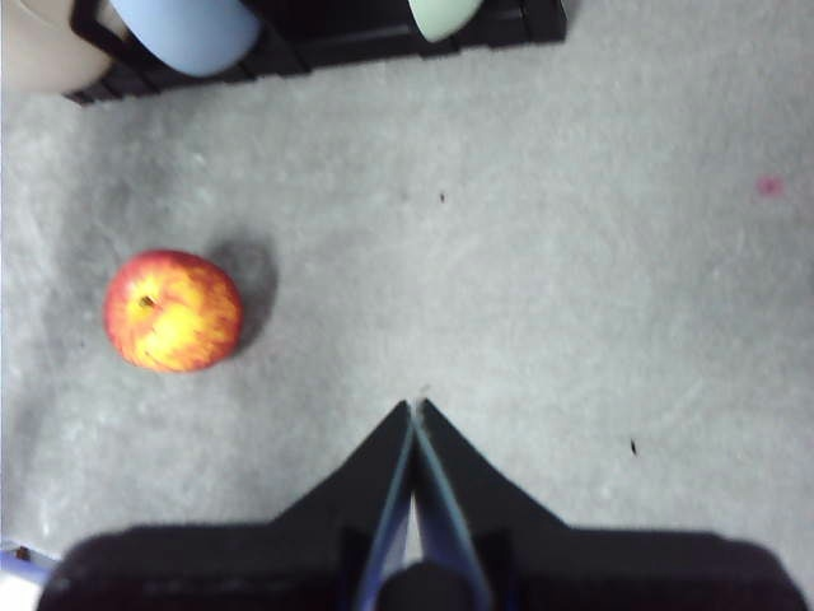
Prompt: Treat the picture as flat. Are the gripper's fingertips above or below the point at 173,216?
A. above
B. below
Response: B

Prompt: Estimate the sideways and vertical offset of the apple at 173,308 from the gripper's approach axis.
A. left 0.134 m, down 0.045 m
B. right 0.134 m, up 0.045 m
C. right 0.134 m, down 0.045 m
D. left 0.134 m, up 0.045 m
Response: A

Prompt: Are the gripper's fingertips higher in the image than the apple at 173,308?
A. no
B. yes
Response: A

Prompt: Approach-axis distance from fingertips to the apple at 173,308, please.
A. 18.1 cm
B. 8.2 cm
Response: A

